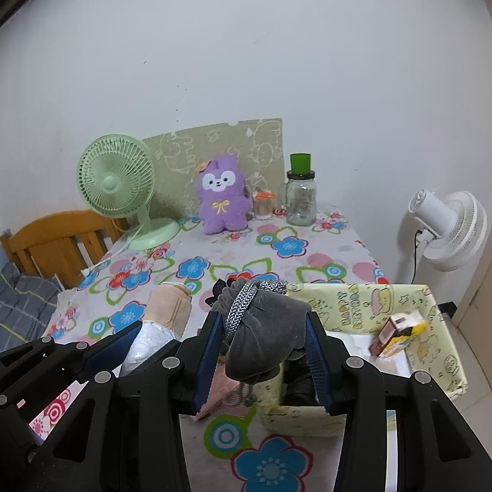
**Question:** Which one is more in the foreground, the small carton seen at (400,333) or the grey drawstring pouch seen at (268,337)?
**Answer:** the grey drawstring pouch

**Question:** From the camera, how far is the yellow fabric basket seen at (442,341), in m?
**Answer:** 0.180 metres

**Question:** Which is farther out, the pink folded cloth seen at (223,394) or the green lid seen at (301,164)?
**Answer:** the green lid

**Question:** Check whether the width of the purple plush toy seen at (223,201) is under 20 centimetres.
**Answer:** yes

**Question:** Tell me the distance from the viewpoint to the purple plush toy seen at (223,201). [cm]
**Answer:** 58.0 centimetres

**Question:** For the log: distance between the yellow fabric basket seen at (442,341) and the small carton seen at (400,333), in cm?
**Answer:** 5.2 centimetres

